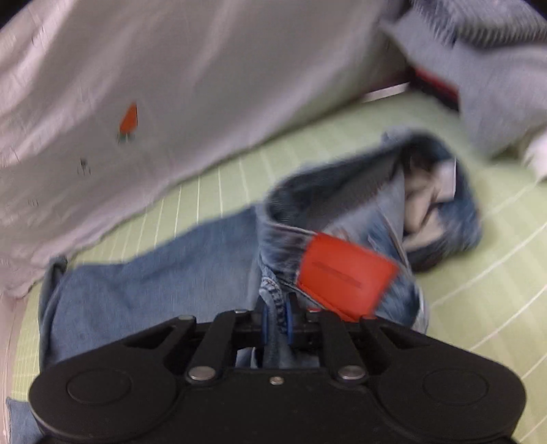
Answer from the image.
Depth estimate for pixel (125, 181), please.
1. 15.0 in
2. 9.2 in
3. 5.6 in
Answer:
1
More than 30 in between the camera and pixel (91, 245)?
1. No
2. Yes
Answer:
1
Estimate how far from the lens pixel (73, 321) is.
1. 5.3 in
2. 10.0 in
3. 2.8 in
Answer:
2
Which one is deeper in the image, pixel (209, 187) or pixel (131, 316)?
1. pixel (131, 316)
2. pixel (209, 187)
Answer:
2
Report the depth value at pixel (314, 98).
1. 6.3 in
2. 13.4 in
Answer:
2
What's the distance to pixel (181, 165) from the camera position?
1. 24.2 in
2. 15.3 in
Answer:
2
